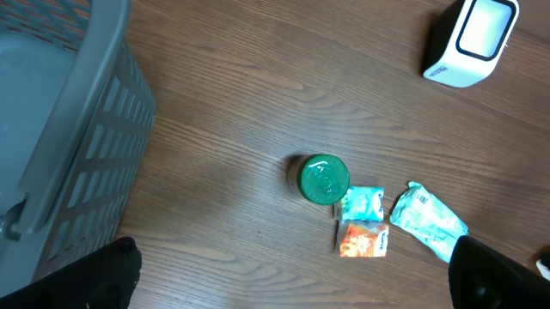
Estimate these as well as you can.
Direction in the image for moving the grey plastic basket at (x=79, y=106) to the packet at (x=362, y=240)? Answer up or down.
down
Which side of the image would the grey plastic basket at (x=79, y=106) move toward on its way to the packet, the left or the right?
right
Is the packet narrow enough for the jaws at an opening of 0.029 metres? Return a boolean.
False
